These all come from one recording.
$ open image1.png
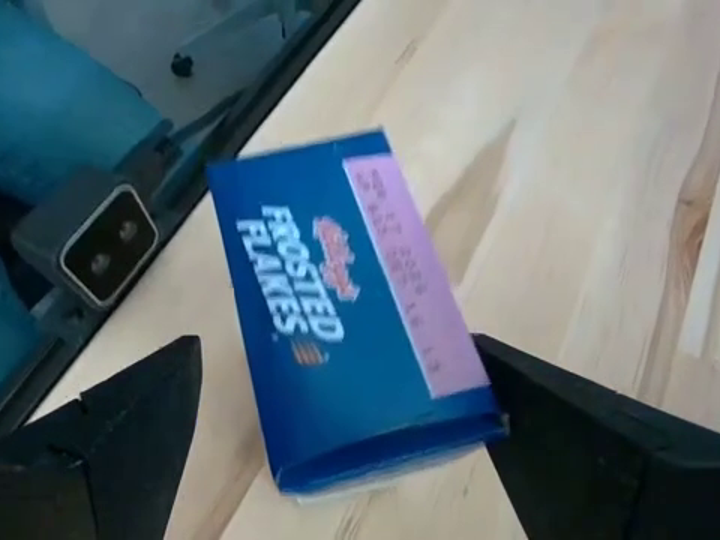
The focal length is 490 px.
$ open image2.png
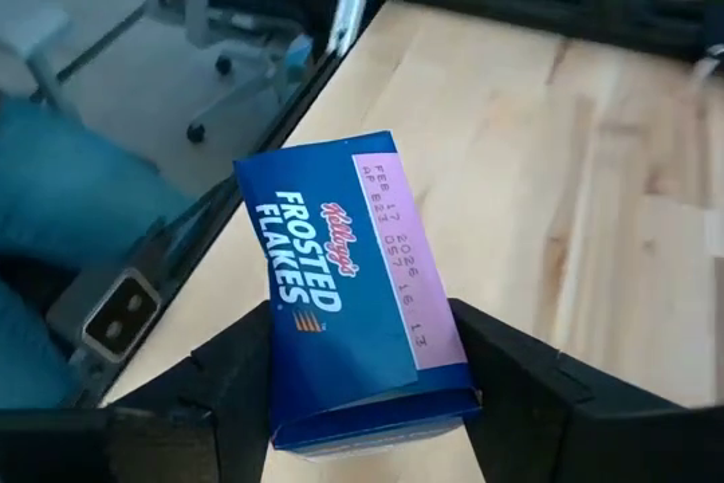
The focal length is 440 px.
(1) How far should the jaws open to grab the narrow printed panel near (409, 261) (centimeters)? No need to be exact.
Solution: 1 cm
